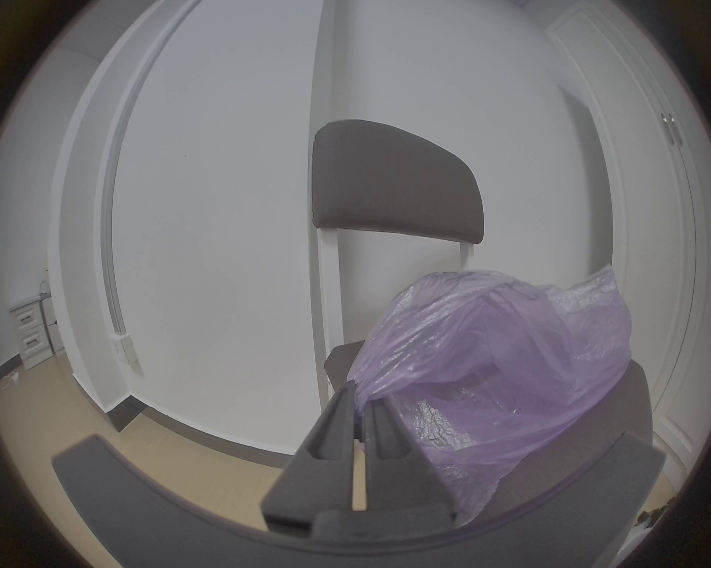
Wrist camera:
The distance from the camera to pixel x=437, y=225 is 0.325m.
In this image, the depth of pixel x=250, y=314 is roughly 0.329m.
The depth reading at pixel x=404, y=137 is 0.287m.
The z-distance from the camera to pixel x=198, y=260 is 0.314m.
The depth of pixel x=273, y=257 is 0.312m.
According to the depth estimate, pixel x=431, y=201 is 0.313m from the camera.
